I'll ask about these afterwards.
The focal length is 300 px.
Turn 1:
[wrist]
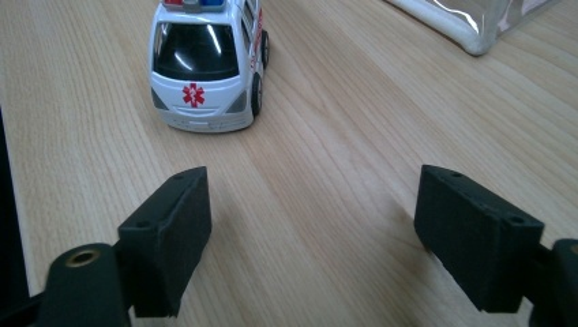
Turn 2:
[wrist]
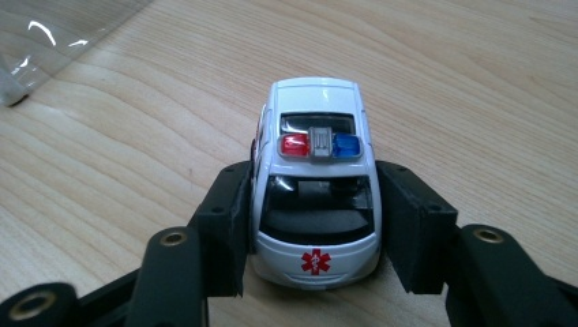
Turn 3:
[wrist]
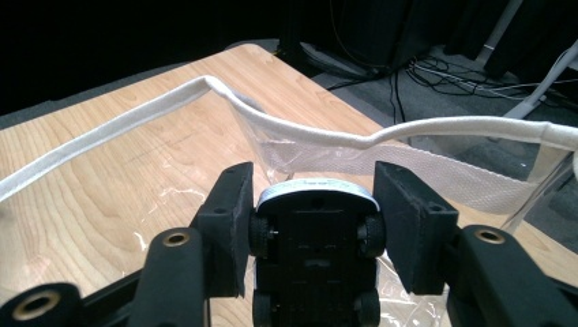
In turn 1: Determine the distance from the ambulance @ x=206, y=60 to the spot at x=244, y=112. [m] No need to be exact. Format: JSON {"result_m": 0.02}
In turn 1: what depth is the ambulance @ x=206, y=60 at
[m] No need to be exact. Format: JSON {"result_m": 0.11}
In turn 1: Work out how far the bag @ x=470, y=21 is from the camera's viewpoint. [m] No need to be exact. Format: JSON {"result_m": 0.14}
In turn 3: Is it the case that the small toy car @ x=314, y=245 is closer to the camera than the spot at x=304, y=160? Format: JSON {"result": true}
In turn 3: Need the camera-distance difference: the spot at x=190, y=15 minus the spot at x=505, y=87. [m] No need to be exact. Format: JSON {"result_m": -0.27}
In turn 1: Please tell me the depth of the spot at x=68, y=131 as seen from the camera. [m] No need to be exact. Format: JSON {"result_m": 0.13}
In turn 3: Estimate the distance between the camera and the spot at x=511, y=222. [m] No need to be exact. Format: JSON {"result_m": 0.17}
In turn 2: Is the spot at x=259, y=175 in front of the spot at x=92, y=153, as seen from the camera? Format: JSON {"result": true}
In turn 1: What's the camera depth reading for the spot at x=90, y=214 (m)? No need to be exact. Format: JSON {"result_m": 0.11}
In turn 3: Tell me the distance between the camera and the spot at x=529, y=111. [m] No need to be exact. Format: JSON {"result_m": 1.42}
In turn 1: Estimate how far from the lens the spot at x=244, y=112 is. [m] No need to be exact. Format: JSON {"result_m": 0.12}
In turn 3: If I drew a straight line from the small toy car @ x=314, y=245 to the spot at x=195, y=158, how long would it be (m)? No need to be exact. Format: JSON {"result_m": 0.30}
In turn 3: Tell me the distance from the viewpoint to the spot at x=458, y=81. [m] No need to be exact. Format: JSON {"result_m": 1.61}
